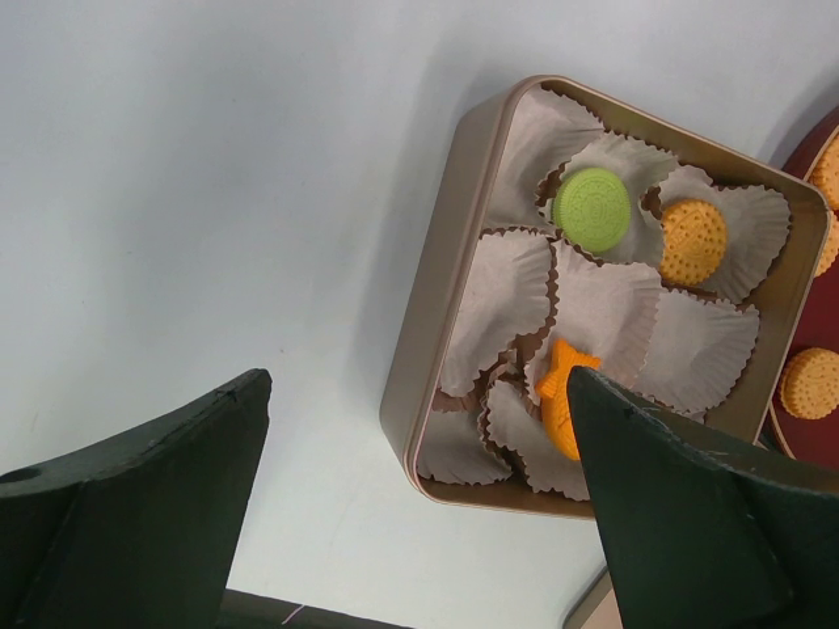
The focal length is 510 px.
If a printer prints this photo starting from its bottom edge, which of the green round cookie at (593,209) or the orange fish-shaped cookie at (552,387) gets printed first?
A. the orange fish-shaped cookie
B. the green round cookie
A.
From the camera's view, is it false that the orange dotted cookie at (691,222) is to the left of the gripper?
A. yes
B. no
A.
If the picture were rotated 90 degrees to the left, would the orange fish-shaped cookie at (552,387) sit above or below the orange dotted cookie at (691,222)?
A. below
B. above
A.
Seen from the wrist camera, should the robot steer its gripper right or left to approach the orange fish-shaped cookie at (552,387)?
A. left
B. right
B.
